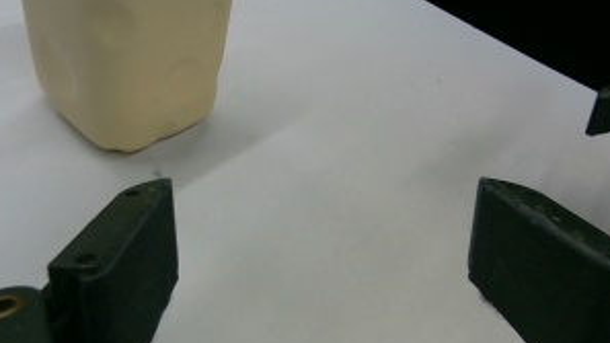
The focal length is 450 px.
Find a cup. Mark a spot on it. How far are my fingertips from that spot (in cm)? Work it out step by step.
Where the fingertips would meet: pixel (325, 204), depth ≈ 11.4 cm
Cup: pixel (126, 11), depth ≈ 18.4 cm
Forward = object depth - fingertip depth = 18.4 - 11.4 = 7.0 cm
Right of the fingertips ≈ -7.6 cm
Down from the fingertips ≈ -7.5 cm
Total distance = sqrt(forward^2 + right^2 + down^2) = sqrt(7.0^2 + (-7.6)^2 + (-7.5)^2) = 12.8 cm
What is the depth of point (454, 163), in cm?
32.3
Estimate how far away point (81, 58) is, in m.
0.206
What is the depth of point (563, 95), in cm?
44.6
